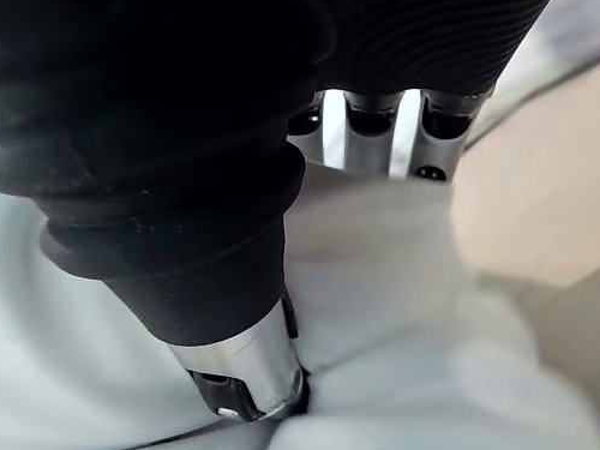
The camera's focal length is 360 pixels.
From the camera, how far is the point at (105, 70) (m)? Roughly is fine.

I'd say 0.05 metres.

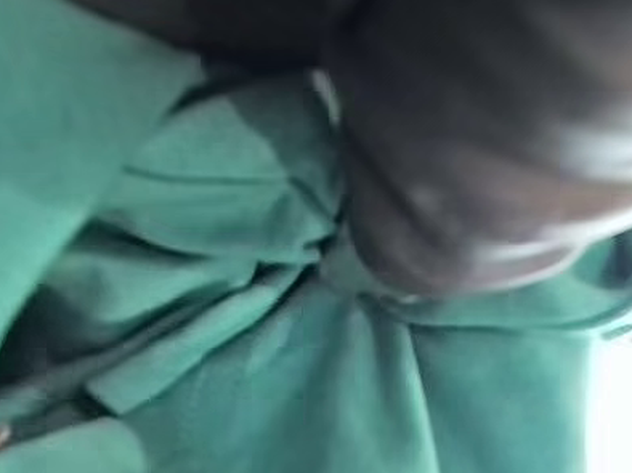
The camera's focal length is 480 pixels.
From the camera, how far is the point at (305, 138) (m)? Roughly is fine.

I'd say 0.08 metres.

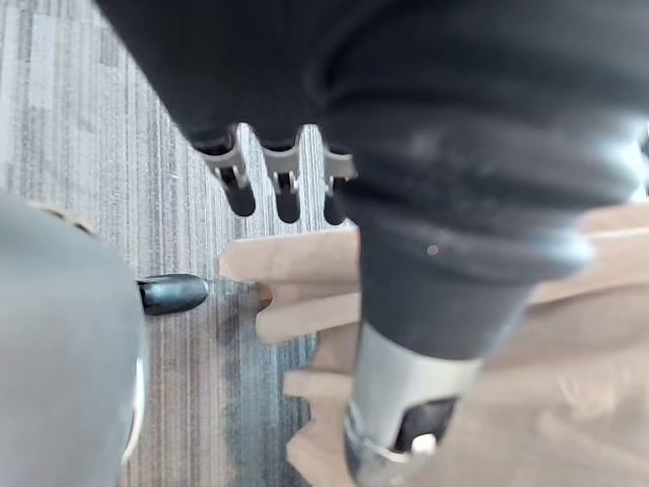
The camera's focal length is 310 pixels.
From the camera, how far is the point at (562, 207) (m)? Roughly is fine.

I'd say 0.05 metres.

